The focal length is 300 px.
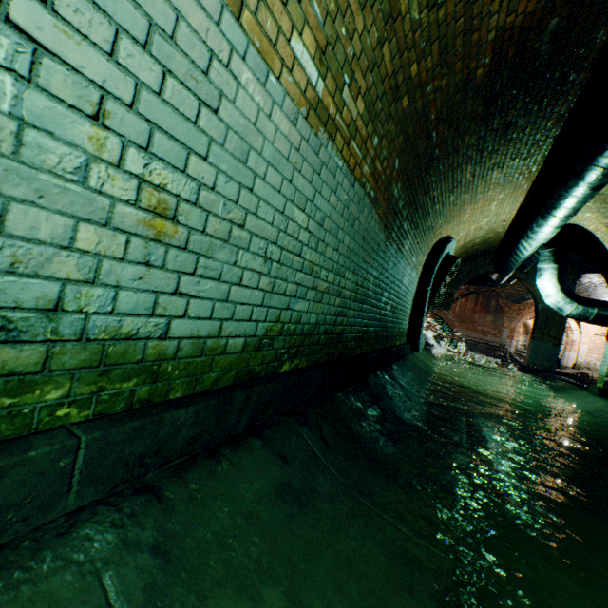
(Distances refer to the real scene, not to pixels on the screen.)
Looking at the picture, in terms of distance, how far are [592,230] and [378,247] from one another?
24.7ft

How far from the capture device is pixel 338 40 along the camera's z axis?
5.98ft

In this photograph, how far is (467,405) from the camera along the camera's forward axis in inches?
222

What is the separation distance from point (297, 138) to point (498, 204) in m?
8.02

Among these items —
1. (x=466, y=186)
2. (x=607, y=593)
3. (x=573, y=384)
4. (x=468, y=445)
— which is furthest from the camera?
(x=573, y=384)

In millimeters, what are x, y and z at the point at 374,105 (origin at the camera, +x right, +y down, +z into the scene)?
(582, -1629, 2500)

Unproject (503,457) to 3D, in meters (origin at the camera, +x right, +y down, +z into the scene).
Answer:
(2.28, 1.75, 3.47)

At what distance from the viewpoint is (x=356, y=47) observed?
6.59 ft

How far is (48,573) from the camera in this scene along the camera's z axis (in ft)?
2.53

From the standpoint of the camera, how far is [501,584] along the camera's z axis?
64.6 inches

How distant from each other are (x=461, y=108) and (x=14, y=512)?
16.7 ft

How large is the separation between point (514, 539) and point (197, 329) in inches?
98.3

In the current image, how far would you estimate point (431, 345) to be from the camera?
13.7 m

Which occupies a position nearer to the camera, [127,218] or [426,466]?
[127,218]

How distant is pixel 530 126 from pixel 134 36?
19.8 feet

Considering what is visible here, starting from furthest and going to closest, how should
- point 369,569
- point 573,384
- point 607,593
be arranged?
point 573,384, point 607,593, point 369,569

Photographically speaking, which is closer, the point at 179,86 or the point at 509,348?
the point at 179,86

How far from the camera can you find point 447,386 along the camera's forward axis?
6305 millimetres

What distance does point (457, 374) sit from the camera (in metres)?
8.41

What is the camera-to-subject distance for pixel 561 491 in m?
2.93

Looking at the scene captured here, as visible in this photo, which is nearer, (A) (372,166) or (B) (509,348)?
(A) (372,166)

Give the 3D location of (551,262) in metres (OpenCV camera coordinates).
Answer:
(6.49, -1.08, 7.97)

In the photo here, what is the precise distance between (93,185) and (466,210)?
8250 mm
